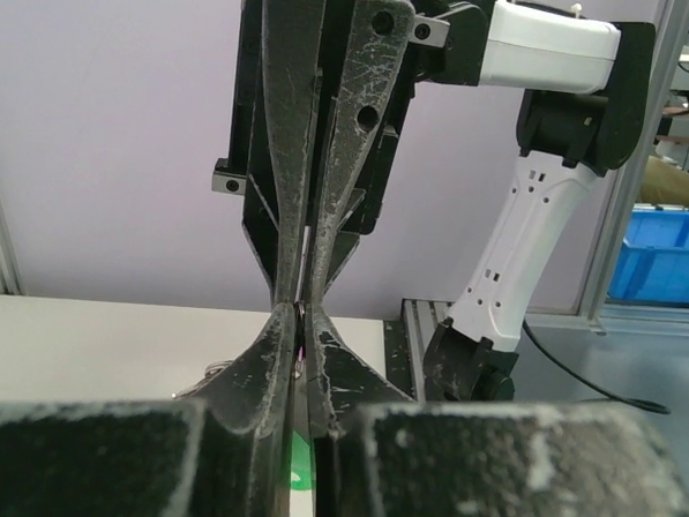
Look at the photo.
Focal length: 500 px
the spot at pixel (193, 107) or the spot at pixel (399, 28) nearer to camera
the spot at pixel (399, 28)

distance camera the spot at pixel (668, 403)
roughly 26.4 inches

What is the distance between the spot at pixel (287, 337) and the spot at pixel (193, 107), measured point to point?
roughly 28.1 inches

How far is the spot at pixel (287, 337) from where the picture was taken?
roughly 4.5 inches

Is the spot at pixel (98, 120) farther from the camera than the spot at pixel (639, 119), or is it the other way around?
the spot at pixel (98, 120)

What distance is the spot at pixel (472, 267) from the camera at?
roughly 33.4 inches

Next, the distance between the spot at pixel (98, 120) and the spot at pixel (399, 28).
roughly 28.5 inches

